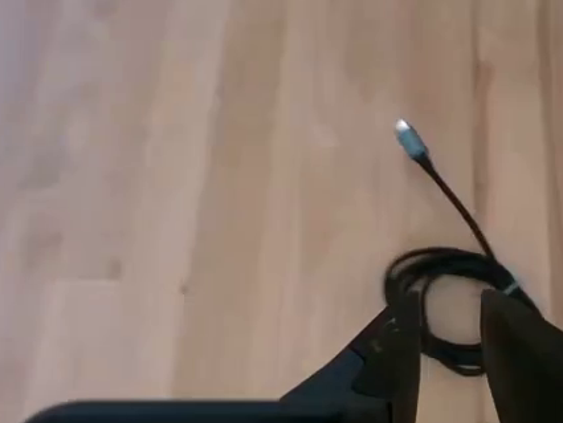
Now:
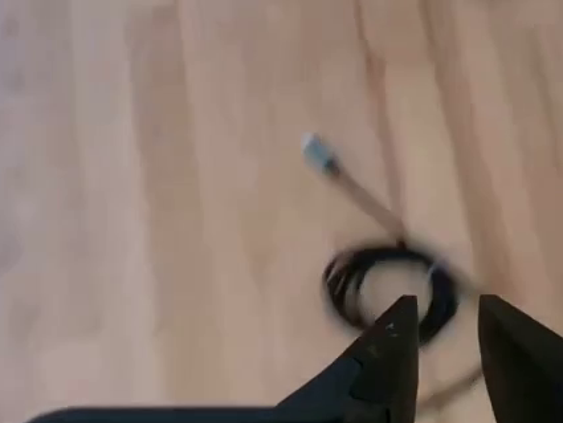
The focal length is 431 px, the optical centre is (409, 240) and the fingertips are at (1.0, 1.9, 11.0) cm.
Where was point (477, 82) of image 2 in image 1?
out of view
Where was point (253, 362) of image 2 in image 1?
[281, 353]
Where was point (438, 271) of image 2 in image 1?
[509, 297]
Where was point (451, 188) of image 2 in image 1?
[538, 213]
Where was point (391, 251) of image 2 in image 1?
[463, 264]
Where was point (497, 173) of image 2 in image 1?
out of view
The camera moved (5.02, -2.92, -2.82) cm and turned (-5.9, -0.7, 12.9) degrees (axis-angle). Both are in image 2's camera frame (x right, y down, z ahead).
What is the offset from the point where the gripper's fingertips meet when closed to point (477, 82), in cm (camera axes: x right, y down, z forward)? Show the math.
Match in image 1: out of view, so can't triangulate
Depth: about 31.3 cm
Right of the camera = (x - centre x) * depth / focal length = (477 - 409) * 31.3 / 431 = 4.9 cm
Down from the camera = (y - centre y) * depth / focal length = (82 - 240) * 31.3 / 431 = -11.5 cm
From the fingertips = (right, down, depth) - fingertips = (4.9, -11.5, 31.3) - (1.0, 1.9, 11.0) = (3.9, -13.4, 20.3) cm
Between the fingers? no
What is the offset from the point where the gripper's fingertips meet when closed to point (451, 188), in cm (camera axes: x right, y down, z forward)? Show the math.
Match in image 1: (538, 213)
Lens distortion: small
With the camera's turn undone = (538, 213) rotated by (5.9, 0.7, -12.9) degrees = (531, 139)
Shift in x = 531 - 451 = 80 px
Pixels from centre = 531 - 409 = 122 px
Depth = (focal length * move right - pixels from centre * move ahead) / shift = (431 * 5.02 - 122 * (-2.82)) / 80 = (2163.62 - (-344.04)) / 80 = 2507.66 / 80 = 31.3 cm
Right of the camera = (x - centre x) * depth / focal length = (451 - 409) * 31.3 / 431 = 3.1 cm
Down from the camera = (y - centre y) * depth / focal length = (188 - 240) * 31.3 / 431 = -3.8 cm
From the fingertips = (right, down, depth) - fingertips = (3.1, -3.8, 31.3) - (1.0, 1.9, 11.0) = (2.1, -5.7, 20.3) cm
Between the fingers? no
